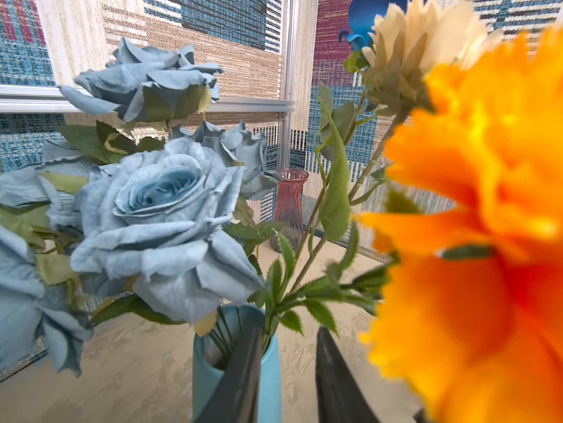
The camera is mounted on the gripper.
estimated depth of pixel (x=293, y=197) (millimetres) = 648
pixel (x=23, y=57) z distance from camera (millimetres) = 314
pixel (x=15, y=111) depth estimate (millimetres) = 296
pixel (x=105, y=61) depth from viewpoint (millimetres) = 383
pixel (x=30, y=118) depth estimate (millimetres) = 341
camera range to pixel (x=39, y=303) (millimetres) = 133
estimated 3D distance, pixel (x=30, y=118) to pixel (x=23, y=57) (millimetres) = 74
viewer distance to pixel (x=126, y=348) (millimetres) = 428
